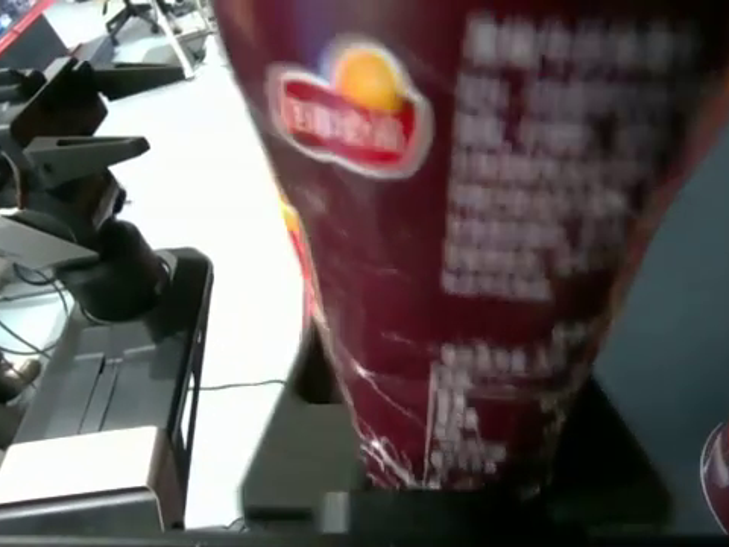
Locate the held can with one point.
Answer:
(506, 228)

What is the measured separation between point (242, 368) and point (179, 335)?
3.383 feet

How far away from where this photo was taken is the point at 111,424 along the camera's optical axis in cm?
42.6

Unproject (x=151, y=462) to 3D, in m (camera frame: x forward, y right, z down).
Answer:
(0.399, -0.169, 0.150)

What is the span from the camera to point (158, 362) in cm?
46.2

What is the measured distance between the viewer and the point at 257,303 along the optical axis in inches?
63.70

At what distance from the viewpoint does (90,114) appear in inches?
15.56

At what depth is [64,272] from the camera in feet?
1.457

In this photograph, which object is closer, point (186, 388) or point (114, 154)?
point (114, 154)

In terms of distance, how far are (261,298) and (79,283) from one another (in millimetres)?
1174

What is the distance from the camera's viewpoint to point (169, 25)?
3.060 meters

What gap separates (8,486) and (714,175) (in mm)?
539

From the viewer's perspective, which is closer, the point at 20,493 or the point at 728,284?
the point at 728,284

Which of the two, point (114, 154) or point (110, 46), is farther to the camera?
point (110, 46)

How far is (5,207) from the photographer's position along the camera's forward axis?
37.6 cm

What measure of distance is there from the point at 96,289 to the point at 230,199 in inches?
64.21

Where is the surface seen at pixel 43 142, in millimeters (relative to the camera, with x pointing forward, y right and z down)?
(323, -205, -84)

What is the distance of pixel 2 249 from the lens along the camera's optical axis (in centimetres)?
41.1
